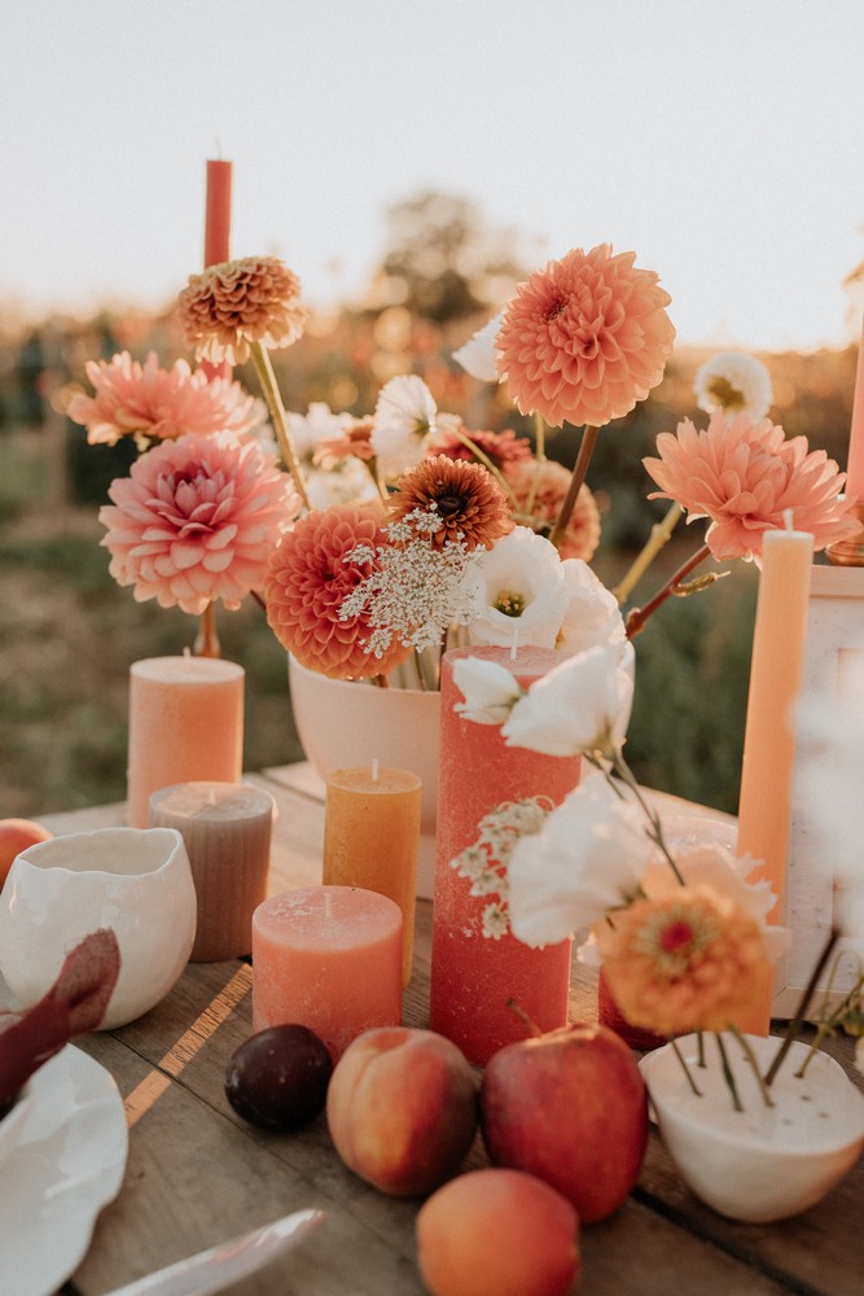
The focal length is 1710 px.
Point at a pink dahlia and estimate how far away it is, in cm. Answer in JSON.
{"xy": [197, 520], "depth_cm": 94.3}
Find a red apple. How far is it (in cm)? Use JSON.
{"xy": [569, 1115], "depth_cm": 70.9}
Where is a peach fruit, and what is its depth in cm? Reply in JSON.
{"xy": [402, 1108], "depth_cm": 72.2}
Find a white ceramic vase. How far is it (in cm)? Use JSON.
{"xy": [371, 736], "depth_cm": 101.2}
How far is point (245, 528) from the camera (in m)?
0.95
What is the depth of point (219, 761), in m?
1.06
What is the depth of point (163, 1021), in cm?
88.9
